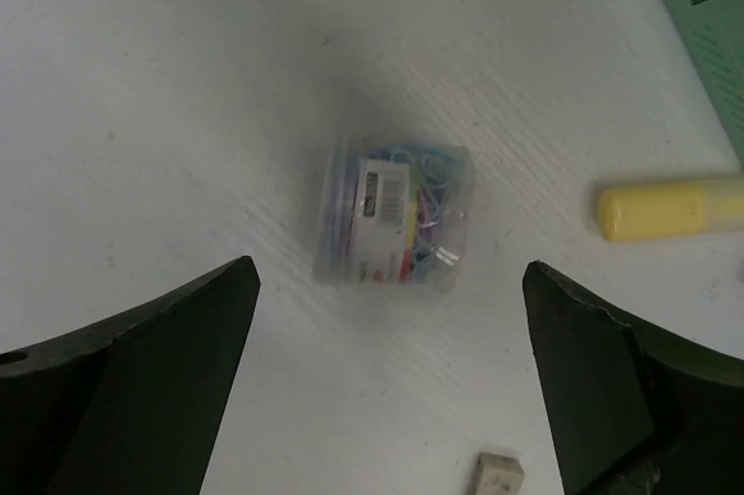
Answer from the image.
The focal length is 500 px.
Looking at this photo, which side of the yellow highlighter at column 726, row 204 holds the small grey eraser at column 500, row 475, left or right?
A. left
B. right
A.

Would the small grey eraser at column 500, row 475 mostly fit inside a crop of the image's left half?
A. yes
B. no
B.

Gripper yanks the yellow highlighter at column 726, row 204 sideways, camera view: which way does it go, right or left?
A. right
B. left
B.

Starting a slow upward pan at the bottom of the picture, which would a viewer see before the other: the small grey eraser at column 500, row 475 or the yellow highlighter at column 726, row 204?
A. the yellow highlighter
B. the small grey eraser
B.

